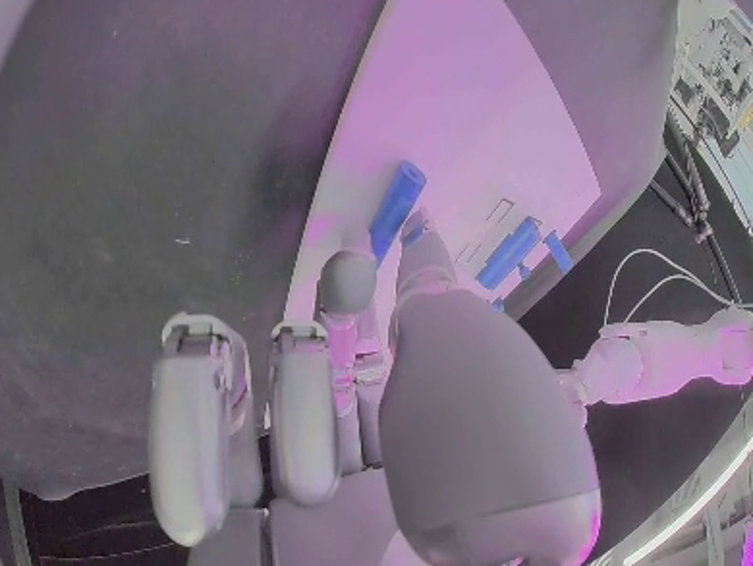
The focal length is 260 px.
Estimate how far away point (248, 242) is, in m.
0.105
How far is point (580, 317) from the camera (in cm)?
68.2
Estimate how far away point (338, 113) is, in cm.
8.5
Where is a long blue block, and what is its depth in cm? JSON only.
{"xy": [510, 250], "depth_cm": 19.8}
